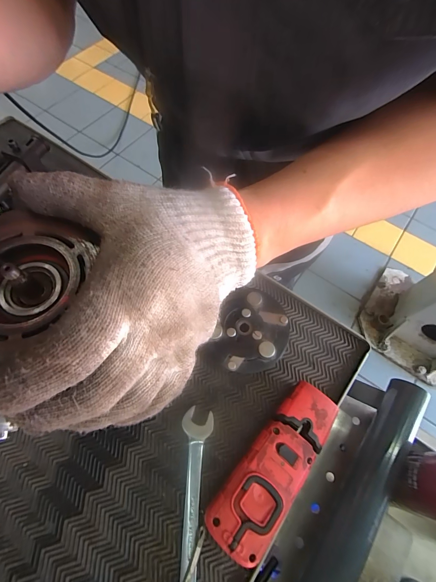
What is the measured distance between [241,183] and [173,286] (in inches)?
13.49

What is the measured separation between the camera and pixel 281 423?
0.28 metres

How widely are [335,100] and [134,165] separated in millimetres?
1655

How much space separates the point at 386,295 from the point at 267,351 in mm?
1173

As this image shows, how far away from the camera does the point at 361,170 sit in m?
0.21

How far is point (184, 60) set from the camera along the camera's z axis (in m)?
0.20

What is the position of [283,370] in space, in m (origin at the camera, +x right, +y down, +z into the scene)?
(0.076, 0.092, 0.334)

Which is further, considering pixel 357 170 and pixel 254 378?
pixel 254 378

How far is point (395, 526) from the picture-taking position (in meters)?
0.33

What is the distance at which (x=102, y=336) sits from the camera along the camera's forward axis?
129 mm

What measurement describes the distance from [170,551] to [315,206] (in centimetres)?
31.6

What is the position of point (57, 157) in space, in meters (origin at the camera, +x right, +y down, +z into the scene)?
(-0.245, -0.204, 0.443)

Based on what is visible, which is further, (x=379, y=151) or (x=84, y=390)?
(x=379, y=151)

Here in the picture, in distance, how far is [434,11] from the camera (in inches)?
4.59

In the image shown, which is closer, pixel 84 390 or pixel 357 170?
pixel 84 390

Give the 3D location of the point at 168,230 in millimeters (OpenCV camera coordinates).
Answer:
(-27, -33, 156)

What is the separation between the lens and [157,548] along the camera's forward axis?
0.852 ft

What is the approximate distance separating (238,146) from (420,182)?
159 millimetres

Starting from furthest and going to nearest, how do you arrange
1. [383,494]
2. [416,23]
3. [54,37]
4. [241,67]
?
[383,494]
[54,37]
[241,67]
[416,23]

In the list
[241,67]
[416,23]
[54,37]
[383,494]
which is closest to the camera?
[416,23]

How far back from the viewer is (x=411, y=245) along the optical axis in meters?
1.40

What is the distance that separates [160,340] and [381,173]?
19.3 cm

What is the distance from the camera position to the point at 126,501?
0.901 ft
